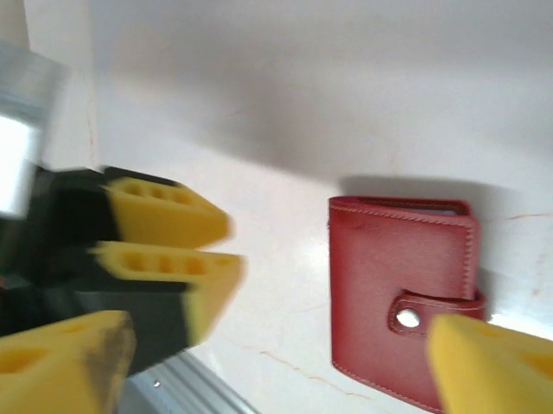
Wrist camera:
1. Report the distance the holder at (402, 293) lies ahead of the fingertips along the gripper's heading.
6.1 centimeters
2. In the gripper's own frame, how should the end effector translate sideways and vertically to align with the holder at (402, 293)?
6.1 centimeters to the right / 4.1 centimeters down
